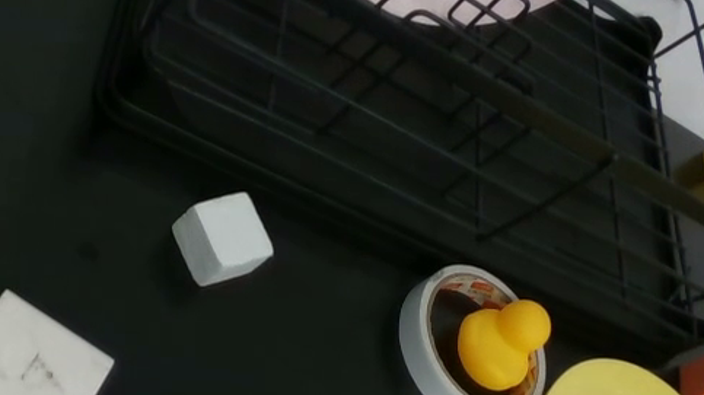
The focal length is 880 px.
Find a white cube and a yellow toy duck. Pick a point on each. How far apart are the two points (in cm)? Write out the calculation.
White cube: pixel (220, 235), depth ≈ 42.6 cm
Yellow toy duck: pixel (499, 340), depth ≈ 48.7 cm
Offset in the image plane ≈ 16.0 cm
Depth offset = 48.7 - 42.6 = 6.1 cm
Distance = √(offset in the image plane² + depth offset²) = √(16.0² + 6.1²) = 17.1 cm
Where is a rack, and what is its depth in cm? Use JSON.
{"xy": [486, 137], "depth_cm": 60.1}
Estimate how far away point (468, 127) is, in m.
0.598
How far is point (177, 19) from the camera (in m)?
0.487
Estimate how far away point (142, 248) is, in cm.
43.2
